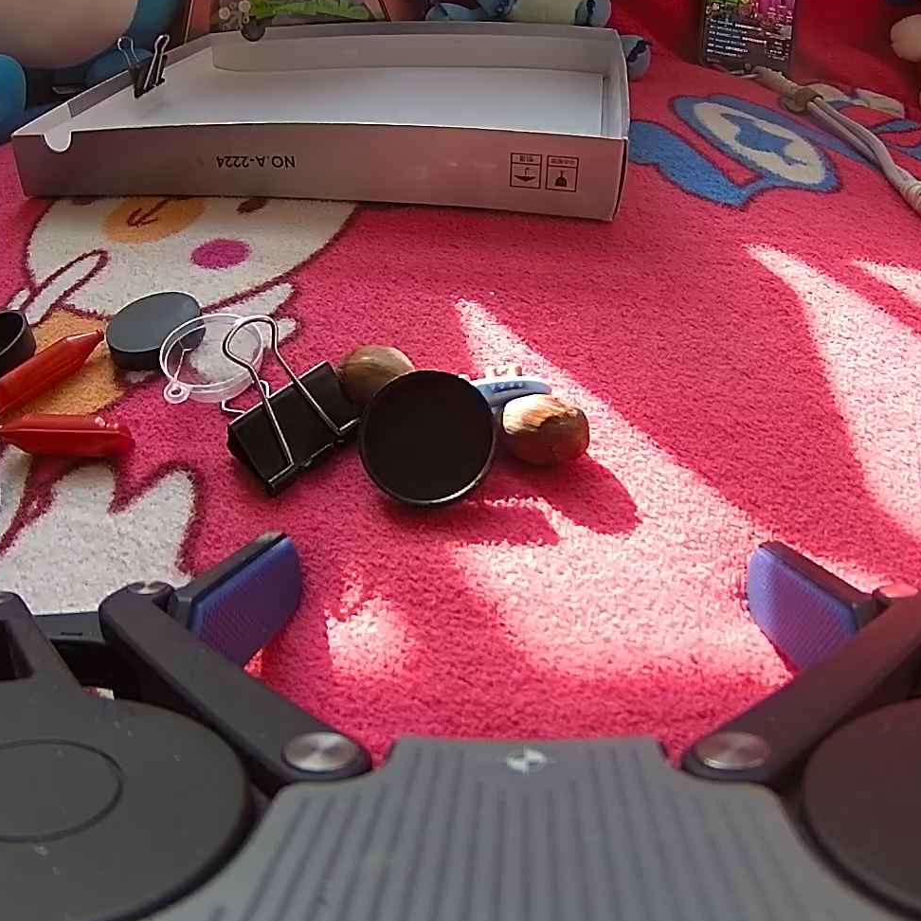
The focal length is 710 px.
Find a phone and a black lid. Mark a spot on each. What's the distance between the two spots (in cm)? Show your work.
Phone: pixel (750, 9), depth: about 49.0 cm
Black lid: pixel (429, 427), depth: about 16.9 cm
Offset across the image: about 36.7 cm
Depth offset = 49.0 - 16.9 = 32.1 cm
Distance = sqrt(offset across the image^2 + depth offset^2) = sqrt(36.7^2 + 32.1^2) = 48.8 cm
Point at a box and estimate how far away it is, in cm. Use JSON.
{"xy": [471, 128], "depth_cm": 25.6}
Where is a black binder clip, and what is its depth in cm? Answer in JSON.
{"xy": [297, 423], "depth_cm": 17.4}
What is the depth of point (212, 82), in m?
0.429
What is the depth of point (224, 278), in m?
0.235
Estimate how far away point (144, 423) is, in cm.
17.9
